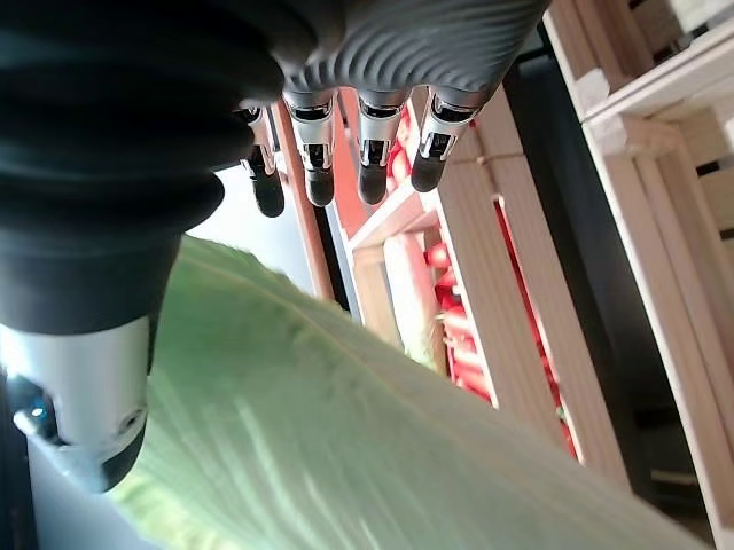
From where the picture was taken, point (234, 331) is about 11.3cm away.
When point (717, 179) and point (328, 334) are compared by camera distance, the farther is point (717, 179).
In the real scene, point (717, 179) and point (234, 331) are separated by 56.7cm, point to point.
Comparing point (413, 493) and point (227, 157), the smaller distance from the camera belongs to point (227, 157).
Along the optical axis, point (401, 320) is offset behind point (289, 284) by 59.6cm.
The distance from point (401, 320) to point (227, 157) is 67.3cm.
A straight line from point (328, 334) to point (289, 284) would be 2.4cm long.
